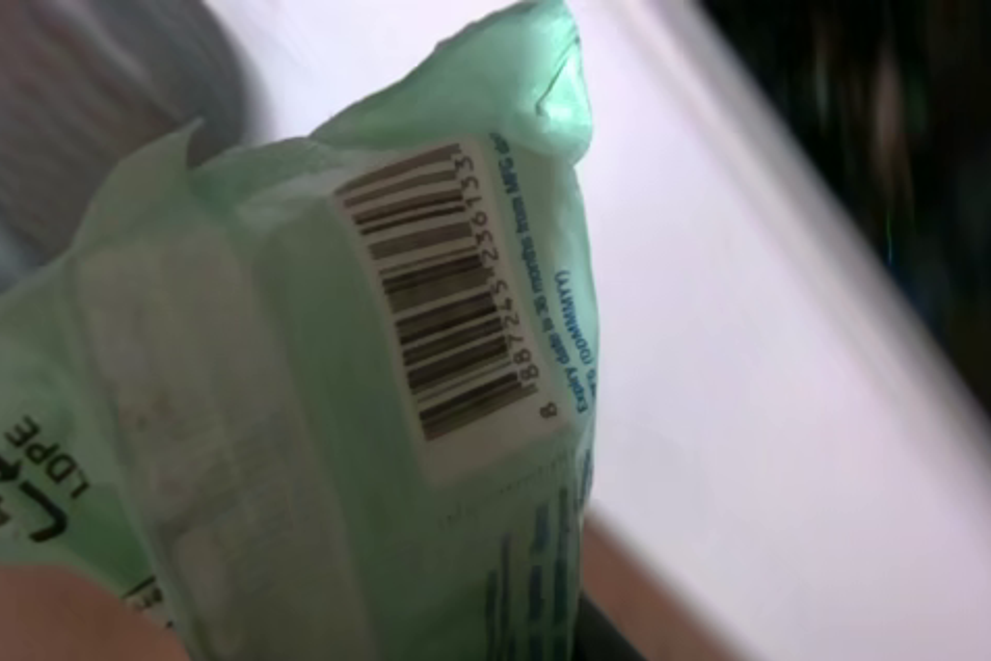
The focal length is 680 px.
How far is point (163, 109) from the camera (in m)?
0.339
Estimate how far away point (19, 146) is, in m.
0.393
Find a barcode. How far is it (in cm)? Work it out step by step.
Location: (420, 210)
Opposite edges: (401, 159), (493, 415)
Size in pixels = √((493 - 401)² + (415 - 159)²) = 272 px
Actual size ≈ 2.9 cm
Depth = focal length × actual size / size in pixels = 680 × 2.9 / 272 = 7.2 cm
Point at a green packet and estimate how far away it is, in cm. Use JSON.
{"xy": [281, 385], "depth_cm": 6.7}
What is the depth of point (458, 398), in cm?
7.0
